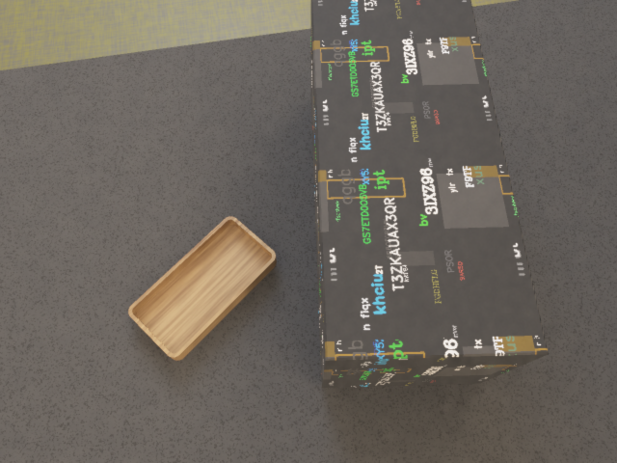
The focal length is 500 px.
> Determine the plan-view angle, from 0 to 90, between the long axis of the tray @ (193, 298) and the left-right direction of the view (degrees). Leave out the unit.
48
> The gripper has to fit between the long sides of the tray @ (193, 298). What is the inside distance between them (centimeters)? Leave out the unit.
3.8
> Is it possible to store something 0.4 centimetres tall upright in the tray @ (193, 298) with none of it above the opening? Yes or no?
yes
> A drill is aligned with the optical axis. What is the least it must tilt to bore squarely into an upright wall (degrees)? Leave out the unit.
66
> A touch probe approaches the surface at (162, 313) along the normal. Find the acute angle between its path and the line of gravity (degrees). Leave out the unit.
0
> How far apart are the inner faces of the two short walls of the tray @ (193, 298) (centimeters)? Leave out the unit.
8.1
